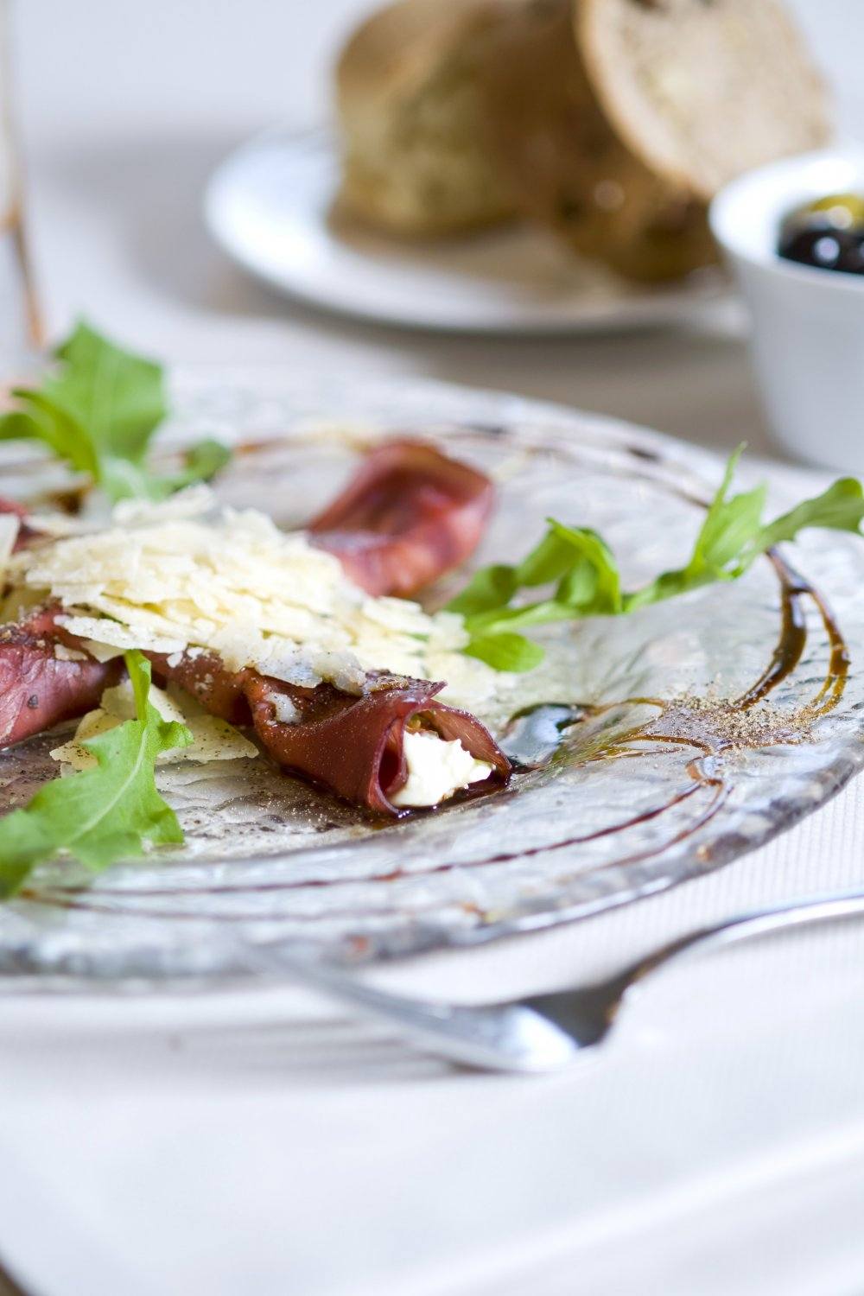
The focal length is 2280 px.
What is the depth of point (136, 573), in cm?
45.2
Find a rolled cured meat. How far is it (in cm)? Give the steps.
Position in the image: (337, 726)
Endpoints: (155, 674), (508, 767)
Span in the image = √((508 − 155)² + (767 − 674)²) = 365 px
True span ≈ 7.0 cm
Distance = focal length × true span ÷ span in the image = 2280 × 7.0 ÷ 365 = 43.7 cm
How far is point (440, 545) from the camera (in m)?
0.522
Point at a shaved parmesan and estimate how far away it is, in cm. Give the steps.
Position in the image: (241, 600)
Endpoints: (15, 554), (505, 678)
Span in the image = √((505 − 15)² + (678 − 554)²) = 505 px
True span ≈ 10.3 cm
Distance = focal length × true span ÷ span in the image = 2280 × 10.3 ÷ 505 = 46.5 cm
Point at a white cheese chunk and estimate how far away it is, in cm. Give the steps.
Position in the image: (436, 770)
Endpoints: (390, 798), (485, 761)
Span in the image = √((485 − 390)² + (798 − 761)²) = 102 px
True span ≈ 1.9 cm
Distance = focal length × true span ÷ span in the image = 2280 × 1.9 ÷ 102 = 42.5 cm
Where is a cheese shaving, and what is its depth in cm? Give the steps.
Position in the image: (168, 708)
Endpoints: (56, 746), (256, 746)
Span in the image = 256 − 56 = 200 px
True span ≈ 4.0 cm
Distance = focal length × true span ÷ span in the image = 2280 × 4.0 ÷ 200 = 45.6 cm
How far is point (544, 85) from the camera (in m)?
0.728
